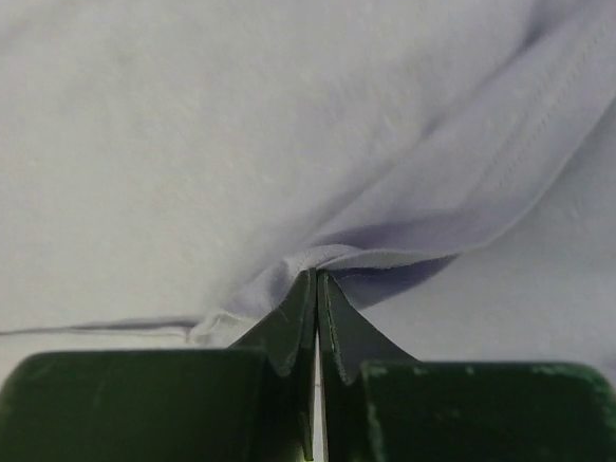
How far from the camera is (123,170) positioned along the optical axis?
0.207m

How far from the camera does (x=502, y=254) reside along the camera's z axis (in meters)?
0.158

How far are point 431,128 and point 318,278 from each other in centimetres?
7.0

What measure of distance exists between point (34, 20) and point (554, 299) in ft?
0.850

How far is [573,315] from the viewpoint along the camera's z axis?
0.517ft

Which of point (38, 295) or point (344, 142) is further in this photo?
point (38, 295)

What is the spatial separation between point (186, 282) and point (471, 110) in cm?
15.6

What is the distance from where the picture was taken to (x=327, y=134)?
16.7 cm

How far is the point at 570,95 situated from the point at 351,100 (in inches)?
2.93

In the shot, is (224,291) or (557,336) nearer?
(557,336)

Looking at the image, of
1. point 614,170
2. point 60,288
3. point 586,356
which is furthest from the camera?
point 60,288

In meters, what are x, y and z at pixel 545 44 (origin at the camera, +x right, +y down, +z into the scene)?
(0.076, -0.060, 0.130)

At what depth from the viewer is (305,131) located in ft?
0.556

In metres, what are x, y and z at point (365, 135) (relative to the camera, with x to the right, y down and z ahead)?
(0.022, -0.037, 0.162)

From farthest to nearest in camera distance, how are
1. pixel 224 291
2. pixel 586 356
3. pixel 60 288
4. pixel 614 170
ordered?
pixel 60 288, pixel 224 291, pixel 586 356, pixel 614 170

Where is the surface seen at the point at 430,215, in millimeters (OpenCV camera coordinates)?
(47, -6, 159)

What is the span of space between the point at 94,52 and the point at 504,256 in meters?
0.199

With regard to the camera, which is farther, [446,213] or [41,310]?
[41,310]

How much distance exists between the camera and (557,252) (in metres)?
0.152

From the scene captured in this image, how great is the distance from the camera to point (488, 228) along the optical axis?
0.502 feet

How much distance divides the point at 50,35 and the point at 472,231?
8.20 inches

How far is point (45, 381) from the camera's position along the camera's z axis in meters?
0.033

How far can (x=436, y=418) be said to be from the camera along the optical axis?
3.0cm
